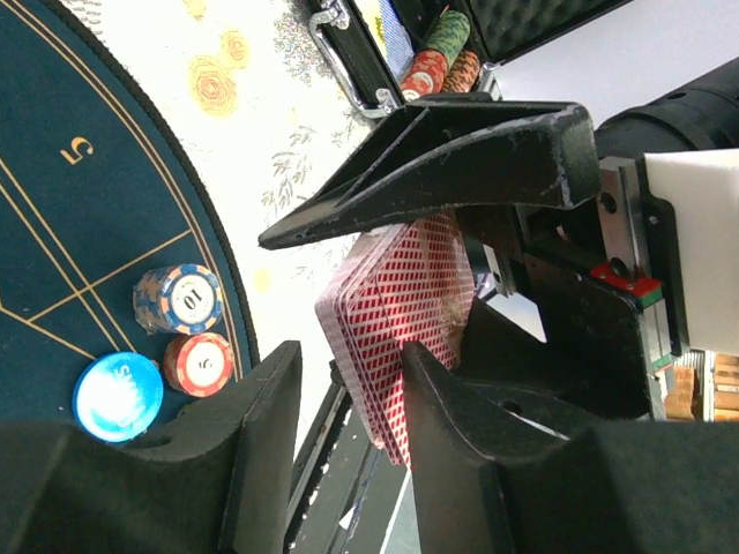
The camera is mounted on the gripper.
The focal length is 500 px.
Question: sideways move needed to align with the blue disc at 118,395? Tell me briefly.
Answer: 13.3 centimeters to the left.

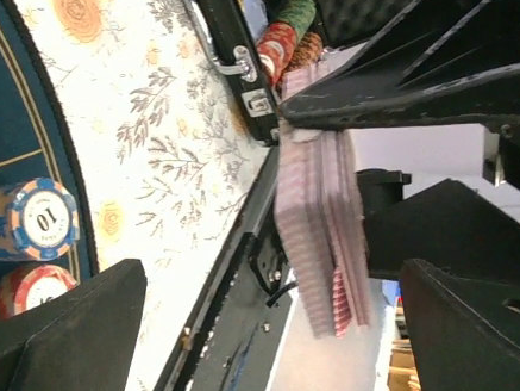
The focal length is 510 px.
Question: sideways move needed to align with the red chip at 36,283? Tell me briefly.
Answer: 12.4 centimeters to the left.

